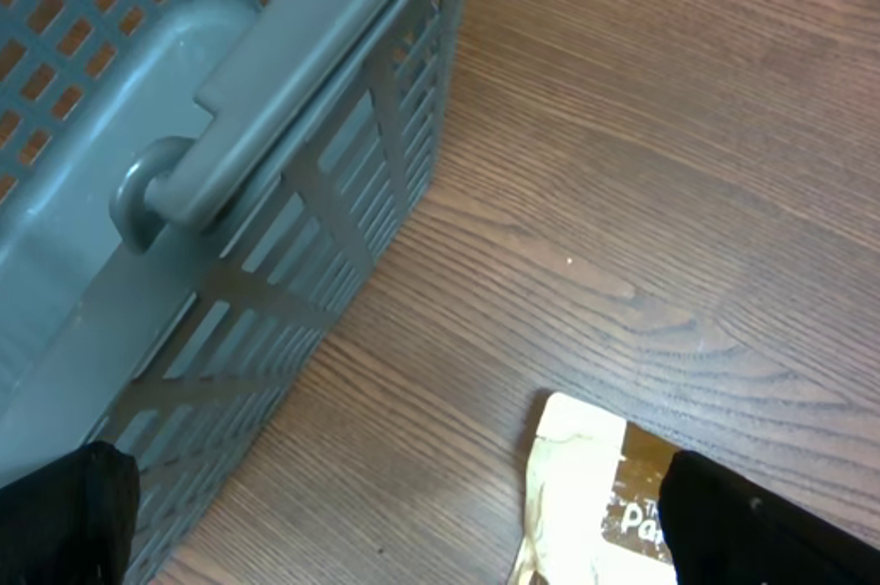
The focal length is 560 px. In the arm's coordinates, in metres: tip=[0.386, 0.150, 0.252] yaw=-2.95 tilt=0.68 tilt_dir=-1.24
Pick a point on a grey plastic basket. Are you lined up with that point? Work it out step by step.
Grey plastic basket: pixel (28, 75)
Spot straight below the gripper: (435, 422)
Gap right in the picture ≈ -0.239 m
Gap up in the picture ≈ 0.202 m
Picture right, in the arm's axes = (cos(yaw), sin(yaw)) = (cos(-2.95), sin(-2.95)) = (-0.982, -0.190)
Picture up, in the arm's axes = (-sin(yaw), cos(yaw)) = (0.190, -0.982)
Move = gap right × picture right + gap up × picture up = -0.239 × (-0.982, -0.190) + 0.202 × (0.190, -0.982) = (0.273, -0.153) m
Goal = tip + move = (0.386, 0.150) + (0.273, -0.153) = (0.659, -0.003) m
Distance to move = √(0.273² + (-0.153)²) = 0.313 m
Lined up (within 0.02 m)? 0.313 ≥ 0.02, so no
